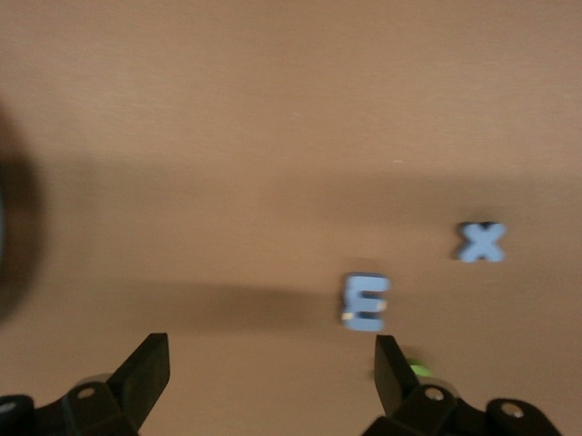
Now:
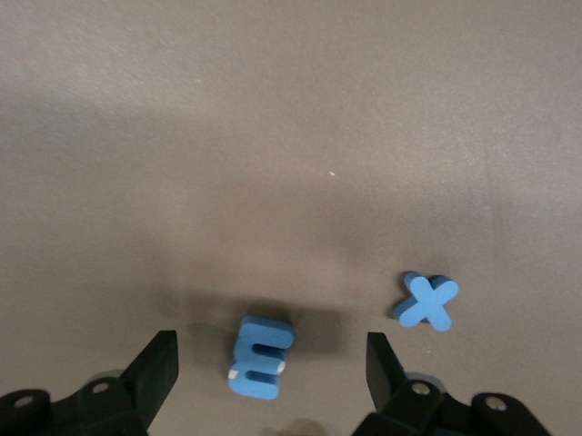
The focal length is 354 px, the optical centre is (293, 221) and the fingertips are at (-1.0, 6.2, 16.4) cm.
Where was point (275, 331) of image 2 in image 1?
[372, 279]
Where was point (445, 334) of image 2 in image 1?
[500, 265]
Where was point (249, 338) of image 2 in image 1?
[354, 288]
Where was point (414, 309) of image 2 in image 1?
[472, 249]
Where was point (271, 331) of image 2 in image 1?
[370, 280]
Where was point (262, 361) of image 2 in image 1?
[367, 303]
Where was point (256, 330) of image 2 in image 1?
[358, 281]
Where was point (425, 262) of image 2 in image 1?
[475, 213]
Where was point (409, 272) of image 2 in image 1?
[464, 223]
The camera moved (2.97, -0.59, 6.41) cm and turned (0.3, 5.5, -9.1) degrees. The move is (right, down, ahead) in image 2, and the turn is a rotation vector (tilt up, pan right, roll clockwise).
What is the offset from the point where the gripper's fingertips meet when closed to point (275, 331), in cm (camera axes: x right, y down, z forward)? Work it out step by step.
In image 1: (372, 279)
Lens distortion: small
Corrected for the turn = (372, 279) rotated by (-0.3, -5.5, 9.1) degrees = (327, 289)
Disparity in x = 327 - 275 = 52 px
Pixels from centre = 327 - 293 = 34 px
Depth = (focal length * move right - pixels from centre * move ahead) / disparity = (354 * 2.97 - 34 * 6.41) / 52 = (1051.38 - 217.94) / 52 = 833.44 / 52 = 16.0 cm
Right of the camera = (x - centre x) * depth / focal length = (275 - 293) * 16.0 / 354 = -0.8 cm
Down from the camera = (y - centre y) * depth / focal length = (331 - 221) * 16.0 / 354 = 5.0 cm
From the fingertips = (right, down, depth) - fingertips = (-0.8, 5.0, 16.0) - (-1.0, 6.2, 16.4) = (0.2, -1.2, -0.4) cm
Between the fingers? maybe
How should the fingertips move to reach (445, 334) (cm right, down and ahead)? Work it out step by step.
In image 1: (500, 265)
Lens distortion: small
Corrected for the turn = (500, 265) rotated by (-0.3, -5.5, 9.1) degrees = (448, 293)
Disparity in y = 293 - 334 = -41 px
Pixels from centre = 293 - 221 = 72 px
Depth = (focal length * move down - pixels from centre * move ahead) / disparity = (354 * (-0.59) - 72 * 6.41) / (-41) = (-208.86 - 461.52) / (-41) = -670.38 / (-41) = 16.4 cm
Right of the camera = (x - centre x) * depth / focal length = (445 - 293) * 16.4 / 354 = 7.0 cm
Down from the camera = (y - centre y) * depth / focal length = (334 - 221) * 16.4 / 354 = 5.2 cm
From the fingertips = (right, down, depth) - fingertips = (7.0, 5.2, 16.4) - (-1.0, 6.2, 16.4) = (8.0, -1.0, 0.0) cm
Between the fingers? no
